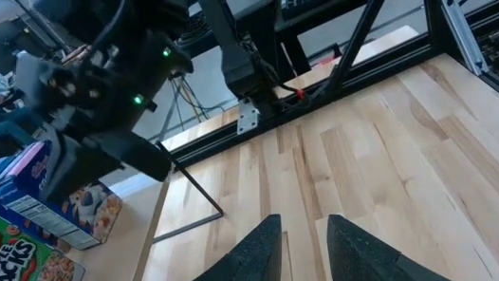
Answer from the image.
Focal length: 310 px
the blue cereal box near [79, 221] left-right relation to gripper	Left.
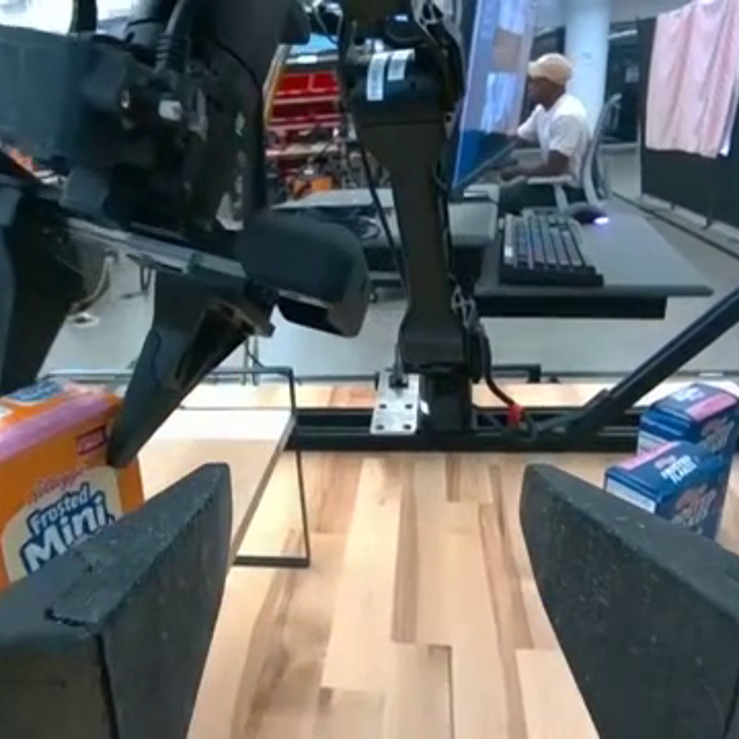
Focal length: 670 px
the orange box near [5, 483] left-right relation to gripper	Left.
